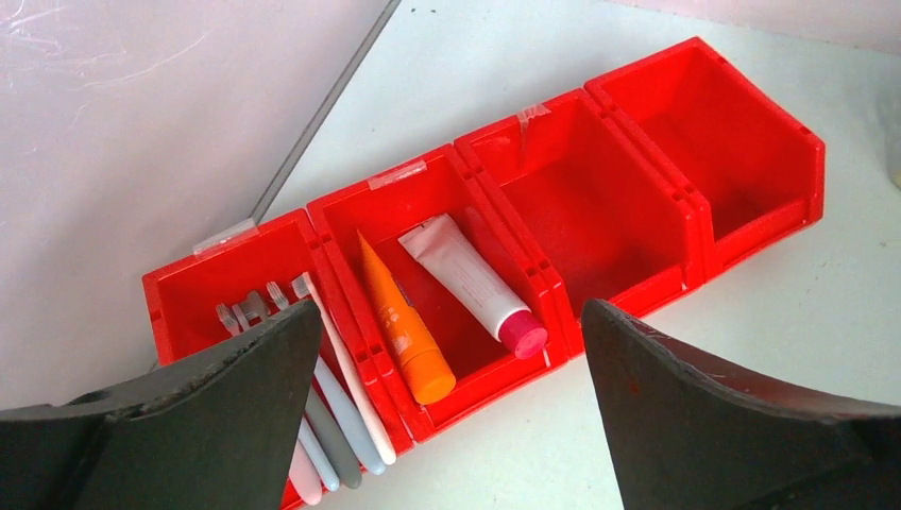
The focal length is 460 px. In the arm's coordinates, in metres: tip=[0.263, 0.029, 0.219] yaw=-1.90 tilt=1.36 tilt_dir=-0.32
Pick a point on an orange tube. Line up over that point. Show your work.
Orange tube: at (426, 372)
Spot straight below the gripper: (464, 409)
Offset right in the picture ≈ -0.023 m
Offset up in the picture ≈ 0.017 m
Picture right, in the arm's axes = (cos(yaw), sin(yaw)) = (cos(-1.90), sin(-1.90)) = (-0.323, -0.946)
Picture up, in the arm's axes = (-sin(yaw), cos(yaw)) = (0.946, -0.323)
Move = offset right × picture right + offset up × picture up = -0.023 × (-0.323, -0.946) + 0.017 × (0.946, -0.323) = (0.024, 0.016) m
Target = tip + move = (0.263, 0.029) + (0.024, 0.016) = (0.287, 0.045) m
Length of the move = √(0.024² + 0.016²) = 0.029 m
Lined up to begin with (within 0.02 m)? 0.029 ≥ 0.02, so no
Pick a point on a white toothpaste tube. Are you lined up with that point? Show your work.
White toothpaste tube: at (436, 244)
Spot straight below the gripper: (464, 409)
Offset right in the picture ≈ -0.022 m
Offset up in the picture ≈ 0.132 m
Picture right, in the arm's axes = (cos(yaw), sin(yaw)) = (cos(-1.90), sin(-1.90)) = (-0.323, -0.946)
Picture up, in the arm's axes = (-sin(yaw), cos(yaw)) = (0.946, -0.323)
Move = offset right × picture right + offset up × picture up = -0.022 × (-0.323, -0.946) + 0.132 × (0.946, -0.323) = (0.132, -0.022) m
Target = tip + move = (0.263, 0.029) + (0.132, -0.022) = (0.395, 0.007) m
Length of the move = √(0.132² + (-0.022)²) = 0.134 m
Lined up (within 0.02 m)? 0.134 ≥ 0.02, so no
